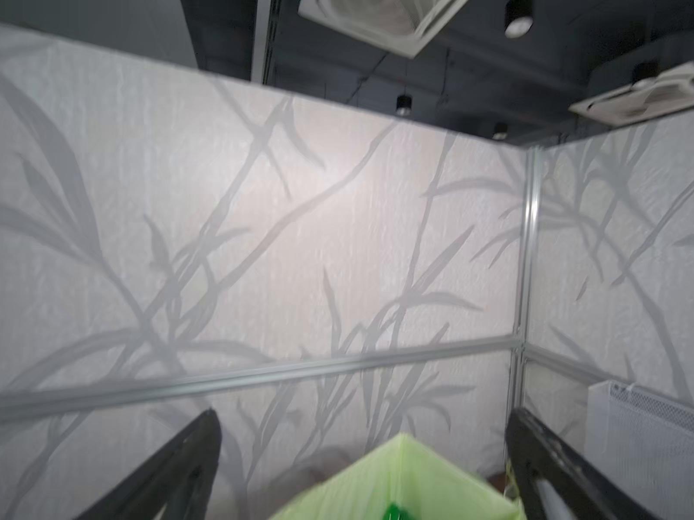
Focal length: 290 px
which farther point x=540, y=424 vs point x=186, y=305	Point x=186, y=305.
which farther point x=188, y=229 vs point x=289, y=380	Point x=289, y=380.
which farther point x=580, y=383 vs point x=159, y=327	Point x=580, y=383.
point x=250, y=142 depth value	59.6 cm.
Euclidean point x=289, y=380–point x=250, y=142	48.6 cm.
